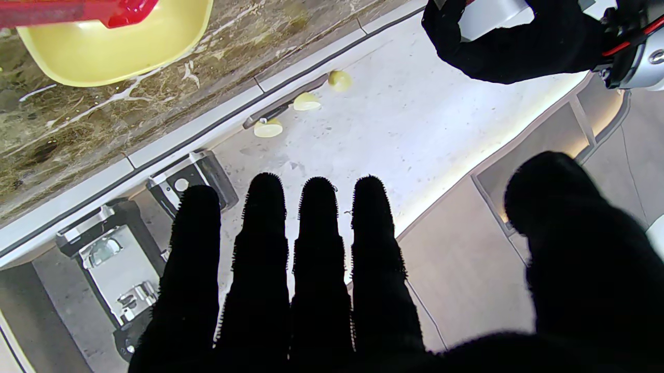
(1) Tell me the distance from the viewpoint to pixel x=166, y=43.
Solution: 7.4 inches.
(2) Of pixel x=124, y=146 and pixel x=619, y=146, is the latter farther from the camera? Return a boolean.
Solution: True
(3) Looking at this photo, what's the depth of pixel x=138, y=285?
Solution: 16.3 inches.
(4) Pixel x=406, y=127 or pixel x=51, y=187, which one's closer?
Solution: Pixel x=51, y=187.
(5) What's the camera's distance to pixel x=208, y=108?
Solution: 18.0 inches.
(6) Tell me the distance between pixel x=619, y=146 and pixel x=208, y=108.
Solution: 38.3 inches.
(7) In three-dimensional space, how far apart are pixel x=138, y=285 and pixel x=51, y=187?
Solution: 6.8 inches.
